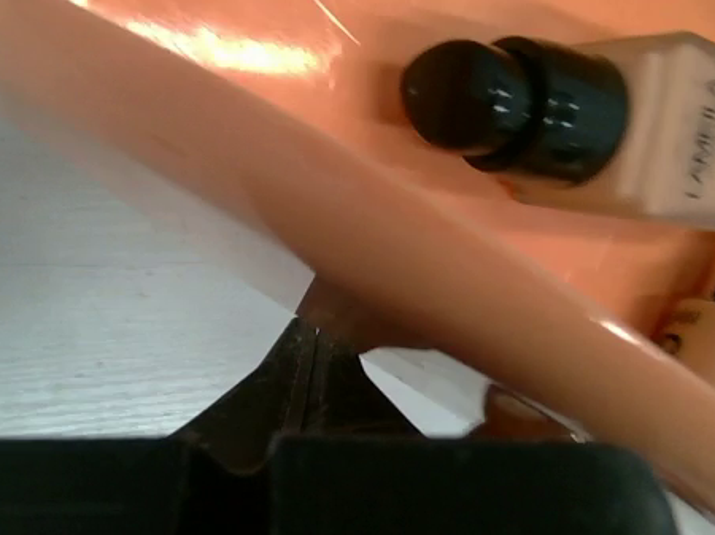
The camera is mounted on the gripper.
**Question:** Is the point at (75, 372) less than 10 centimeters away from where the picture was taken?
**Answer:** No

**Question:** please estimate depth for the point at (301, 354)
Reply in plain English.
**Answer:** I'd estimate 11.6 centimeters.

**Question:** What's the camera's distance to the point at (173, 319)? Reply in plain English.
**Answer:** About 26.6 centimeters.

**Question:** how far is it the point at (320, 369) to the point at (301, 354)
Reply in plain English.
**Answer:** About 0.9 centimeters.

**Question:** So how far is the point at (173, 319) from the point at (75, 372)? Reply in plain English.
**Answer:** That's roughly 4.4 centimeters.

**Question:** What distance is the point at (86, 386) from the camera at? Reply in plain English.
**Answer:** Looks like 24.7 centimeters.

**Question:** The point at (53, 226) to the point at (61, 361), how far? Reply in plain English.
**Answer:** The distance is about 5.3 centimeters.

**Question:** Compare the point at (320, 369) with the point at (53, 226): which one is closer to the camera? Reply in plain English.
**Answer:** Should be the point at (320, 369).

